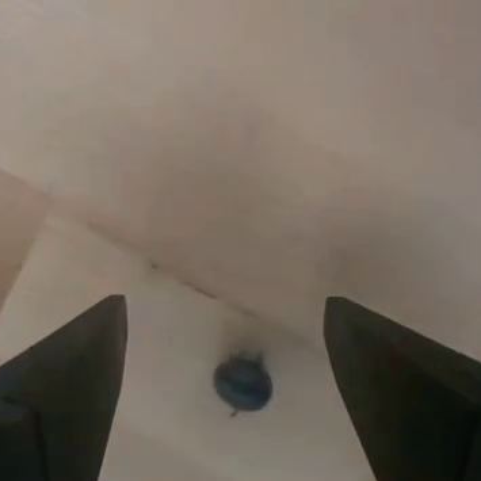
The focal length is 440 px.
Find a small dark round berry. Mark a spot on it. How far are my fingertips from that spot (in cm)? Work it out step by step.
Where the fingertips would meet: pixel (236, 316), depth ≈ 10.9 cm
Small dark round berry: pixel (241, 384), depth ≈ 11.9 cm
Ahead = object depth - fingertip depth = 11.9 - 10.9 = 1.0 cm
Right of the fingertips ≈ 0.3 cm
Down from the fingertips ≈ 2.0 cm
Total distance = √(ahead² + right² + down²) = √(1.0² + 0.3² + 2.0²) = 2.3 cm
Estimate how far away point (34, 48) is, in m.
0.11
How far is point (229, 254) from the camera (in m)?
0.12
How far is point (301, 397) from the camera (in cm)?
12.2
